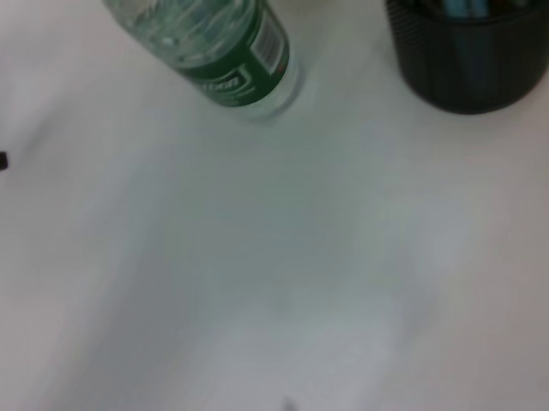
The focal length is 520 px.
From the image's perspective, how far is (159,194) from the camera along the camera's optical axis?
0.326 metres

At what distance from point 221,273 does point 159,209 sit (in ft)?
0.195

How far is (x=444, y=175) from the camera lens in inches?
10.84

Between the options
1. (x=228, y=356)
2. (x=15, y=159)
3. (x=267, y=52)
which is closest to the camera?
(x=267, y=52)

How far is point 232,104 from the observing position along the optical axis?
279 mm

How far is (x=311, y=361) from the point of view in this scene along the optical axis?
27.9 centimetres

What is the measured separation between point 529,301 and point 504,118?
94 millimetres

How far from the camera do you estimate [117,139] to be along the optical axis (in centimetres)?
34.2

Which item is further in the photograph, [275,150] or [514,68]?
[275,150]

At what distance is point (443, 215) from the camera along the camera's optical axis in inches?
10.71

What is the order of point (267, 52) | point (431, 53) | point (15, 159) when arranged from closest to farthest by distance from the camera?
point (431, 53) → point (267, 52) → point (15, 159)

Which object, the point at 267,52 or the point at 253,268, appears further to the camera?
the point at 253,268

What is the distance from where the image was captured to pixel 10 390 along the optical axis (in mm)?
335

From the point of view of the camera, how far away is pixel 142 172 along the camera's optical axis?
33.1 cm

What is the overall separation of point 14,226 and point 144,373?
0.460 ft

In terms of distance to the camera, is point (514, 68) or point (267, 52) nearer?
point (514, 68)

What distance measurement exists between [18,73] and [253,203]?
21.2cm

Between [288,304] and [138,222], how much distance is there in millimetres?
110

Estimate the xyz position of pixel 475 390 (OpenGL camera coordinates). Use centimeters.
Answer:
(9.4, -8.9, -25.3)

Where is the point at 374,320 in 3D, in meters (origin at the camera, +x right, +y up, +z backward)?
(0.049, -0.060, -0.273)

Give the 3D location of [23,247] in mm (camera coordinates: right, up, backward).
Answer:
(-172, -28, -351)

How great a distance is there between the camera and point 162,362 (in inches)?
12.05

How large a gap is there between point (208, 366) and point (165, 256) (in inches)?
2.76
